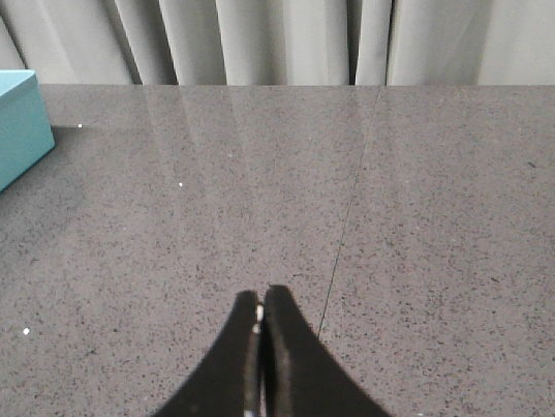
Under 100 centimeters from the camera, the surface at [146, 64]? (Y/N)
Y
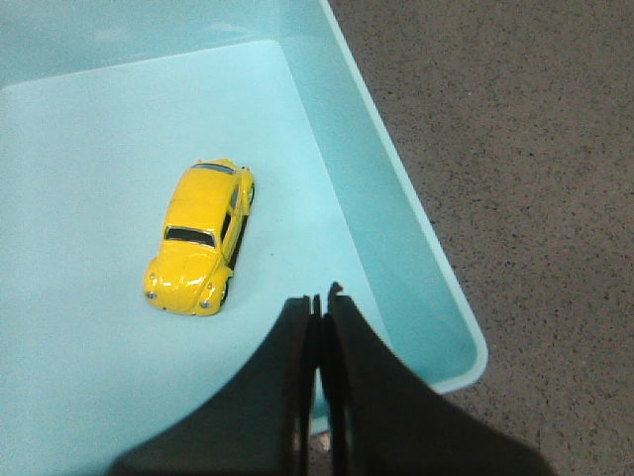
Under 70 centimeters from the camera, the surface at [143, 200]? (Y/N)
Y
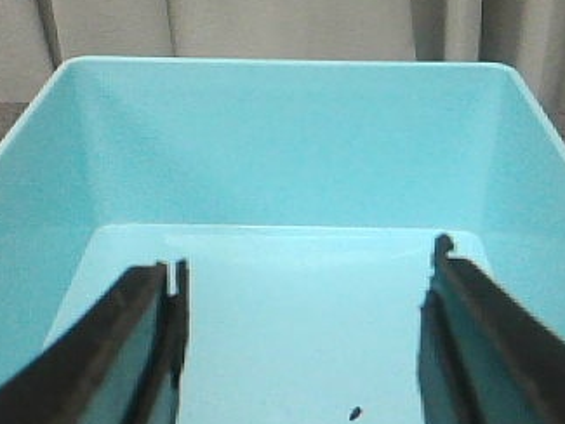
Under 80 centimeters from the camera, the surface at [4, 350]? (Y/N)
Y
